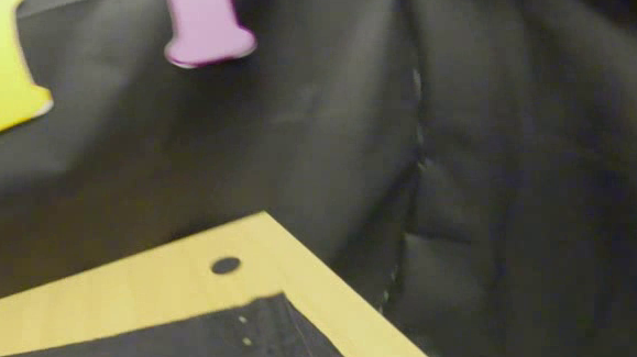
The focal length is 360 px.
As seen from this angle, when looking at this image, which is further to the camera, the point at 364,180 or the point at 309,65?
the point at 364,180

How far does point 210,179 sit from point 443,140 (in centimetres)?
52.4

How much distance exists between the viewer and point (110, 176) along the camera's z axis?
53.2 centimetres

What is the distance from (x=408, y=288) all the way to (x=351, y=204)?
38.8 cm

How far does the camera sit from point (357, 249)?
84.9 centimetres

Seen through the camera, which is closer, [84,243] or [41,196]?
[41,196]

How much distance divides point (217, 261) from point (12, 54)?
54.8 centimetres

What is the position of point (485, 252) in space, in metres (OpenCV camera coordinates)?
(0.433, 0.182, 0.809)

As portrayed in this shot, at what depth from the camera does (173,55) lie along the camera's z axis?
1.715 feet

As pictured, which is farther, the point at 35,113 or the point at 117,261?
the point at 117,261

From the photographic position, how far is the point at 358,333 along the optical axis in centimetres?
38.2

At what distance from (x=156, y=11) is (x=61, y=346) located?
624 mm

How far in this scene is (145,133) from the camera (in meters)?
0.543

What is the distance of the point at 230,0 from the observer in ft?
1.780

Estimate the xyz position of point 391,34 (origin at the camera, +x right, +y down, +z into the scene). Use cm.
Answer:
(17.5, -35.7, 70.5)

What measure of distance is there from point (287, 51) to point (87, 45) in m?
0.351

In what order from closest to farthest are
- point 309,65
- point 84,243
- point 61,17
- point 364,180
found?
1. point 61,17
2. point 84,243
3. point 309,65
4. point 364,180

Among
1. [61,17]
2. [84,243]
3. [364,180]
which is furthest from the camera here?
[364,180]

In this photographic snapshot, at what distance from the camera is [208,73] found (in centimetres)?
56.9

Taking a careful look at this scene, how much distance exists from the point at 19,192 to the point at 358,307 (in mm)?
579

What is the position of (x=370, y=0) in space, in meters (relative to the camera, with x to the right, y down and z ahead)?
(0.138, -0.436, 0.668)

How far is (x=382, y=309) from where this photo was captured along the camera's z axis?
1.028 meters

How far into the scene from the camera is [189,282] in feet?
1.699
